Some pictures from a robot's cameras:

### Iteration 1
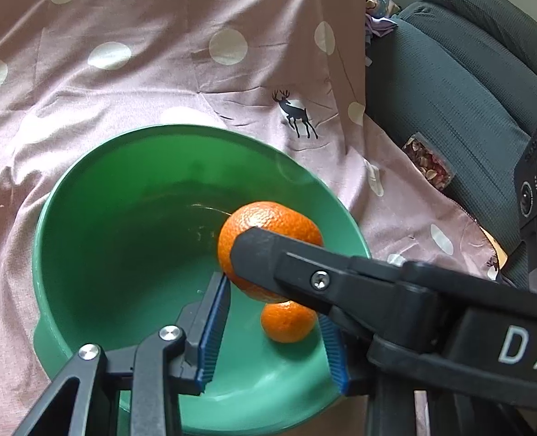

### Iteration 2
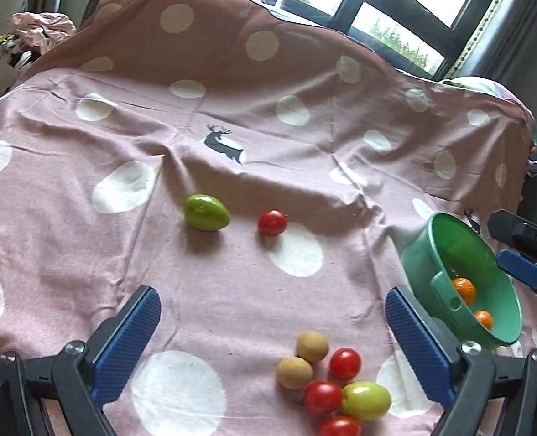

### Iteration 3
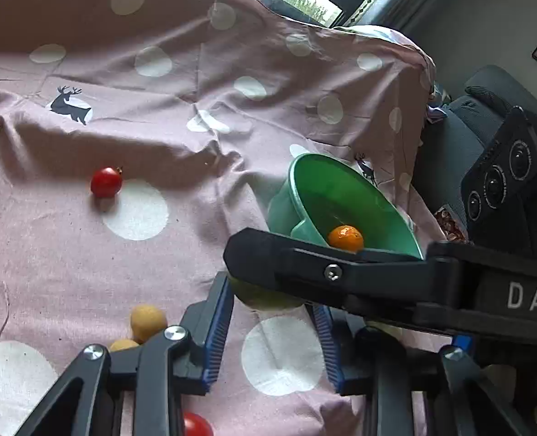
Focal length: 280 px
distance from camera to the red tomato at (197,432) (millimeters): 124
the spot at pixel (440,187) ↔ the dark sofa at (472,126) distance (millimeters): 359
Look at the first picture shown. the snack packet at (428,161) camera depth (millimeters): 484
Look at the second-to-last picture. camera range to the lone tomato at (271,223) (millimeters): 287
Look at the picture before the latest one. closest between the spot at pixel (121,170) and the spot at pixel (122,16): spot at pixel (121,170)
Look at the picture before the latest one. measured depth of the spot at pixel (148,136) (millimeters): 307
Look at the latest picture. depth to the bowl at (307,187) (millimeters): 360
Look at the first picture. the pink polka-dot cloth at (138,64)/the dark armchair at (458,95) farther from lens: dark armchair
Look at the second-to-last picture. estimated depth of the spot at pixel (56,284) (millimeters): 162
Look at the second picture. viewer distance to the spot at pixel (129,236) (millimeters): 196
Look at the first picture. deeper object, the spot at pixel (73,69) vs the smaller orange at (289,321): spot at pixel (73,69)
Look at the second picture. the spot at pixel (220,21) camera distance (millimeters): 456
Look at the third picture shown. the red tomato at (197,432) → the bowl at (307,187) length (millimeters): 303
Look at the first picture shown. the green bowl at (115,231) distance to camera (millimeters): 185
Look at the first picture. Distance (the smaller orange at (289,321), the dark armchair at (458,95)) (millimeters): 664
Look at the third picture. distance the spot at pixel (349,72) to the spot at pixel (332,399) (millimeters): 673
